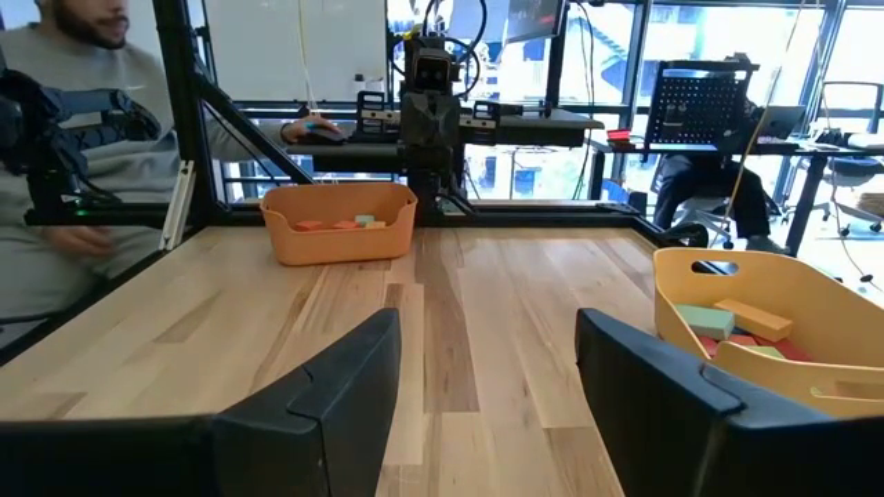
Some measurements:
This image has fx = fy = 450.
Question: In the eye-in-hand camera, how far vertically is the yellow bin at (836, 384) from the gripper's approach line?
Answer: Down: 120 mm.

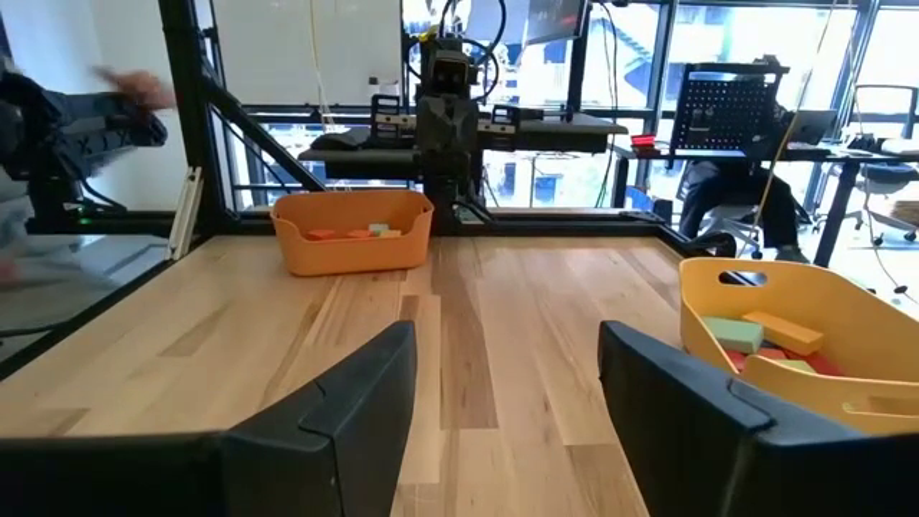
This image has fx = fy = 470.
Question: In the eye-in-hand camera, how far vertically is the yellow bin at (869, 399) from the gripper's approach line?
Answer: Down: 120 mm.

